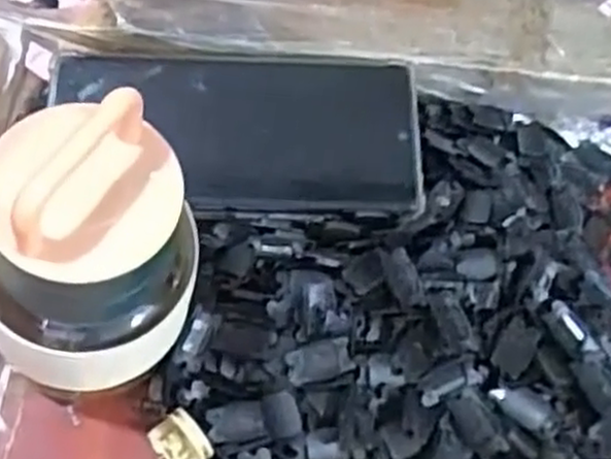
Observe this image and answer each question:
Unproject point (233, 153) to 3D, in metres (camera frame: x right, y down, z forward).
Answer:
(-0.032, -0.034, 0.345)

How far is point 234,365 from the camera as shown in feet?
1.005

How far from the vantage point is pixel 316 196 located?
1.137ft

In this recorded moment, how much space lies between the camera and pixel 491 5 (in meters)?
0.393

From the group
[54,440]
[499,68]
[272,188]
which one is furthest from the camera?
[499,68]

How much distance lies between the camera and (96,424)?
30.4cm

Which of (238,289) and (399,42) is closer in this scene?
(238,289)

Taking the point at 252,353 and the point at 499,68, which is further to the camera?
the point at 499,68

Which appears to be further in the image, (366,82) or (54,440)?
(366,82)

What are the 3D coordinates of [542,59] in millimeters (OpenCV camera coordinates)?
(110, -81, 385)

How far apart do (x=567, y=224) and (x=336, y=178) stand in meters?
0.107

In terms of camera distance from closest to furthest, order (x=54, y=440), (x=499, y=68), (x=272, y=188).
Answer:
(x=54, y=440), (x=272, y=188), (x=499, y=68)

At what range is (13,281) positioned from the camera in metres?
0.243

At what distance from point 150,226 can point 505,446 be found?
160 mm

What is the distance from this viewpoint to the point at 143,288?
9.61 inches

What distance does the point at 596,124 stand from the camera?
40.5cm

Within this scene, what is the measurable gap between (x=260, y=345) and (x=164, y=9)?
16.4 centimetres

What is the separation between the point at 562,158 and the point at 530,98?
0.033 meters

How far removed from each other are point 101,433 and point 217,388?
0.157 feet

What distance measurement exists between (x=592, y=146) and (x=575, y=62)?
4.3 centimetres

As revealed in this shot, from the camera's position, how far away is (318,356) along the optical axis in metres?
0.304

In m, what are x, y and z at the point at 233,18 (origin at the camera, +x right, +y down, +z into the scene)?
(-0.034, -0.100, 0.365)

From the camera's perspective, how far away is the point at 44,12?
1.185 ft
